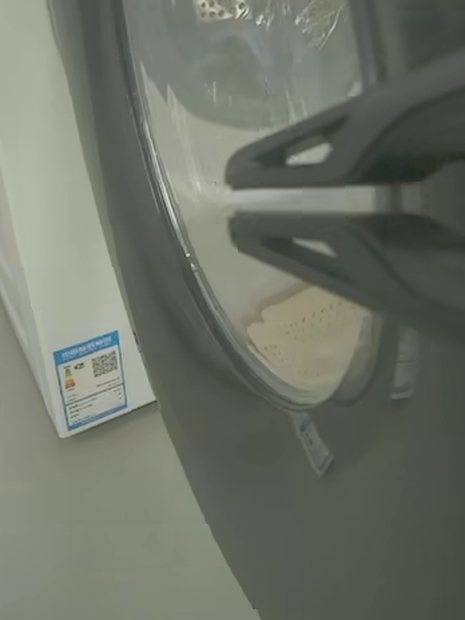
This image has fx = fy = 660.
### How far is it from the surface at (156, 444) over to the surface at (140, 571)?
5.5 in

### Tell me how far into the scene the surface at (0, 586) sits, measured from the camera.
23.3 in

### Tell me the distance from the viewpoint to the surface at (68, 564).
24.0 in

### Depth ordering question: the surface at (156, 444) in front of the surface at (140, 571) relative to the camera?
no

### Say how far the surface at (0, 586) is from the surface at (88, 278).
11.0 in

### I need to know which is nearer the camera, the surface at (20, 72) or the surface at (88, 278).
the surface at (20, 72)

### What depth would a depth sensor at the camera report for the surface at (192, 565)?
24.2 in

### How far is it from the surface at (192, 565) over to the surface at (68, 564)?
4.3 in

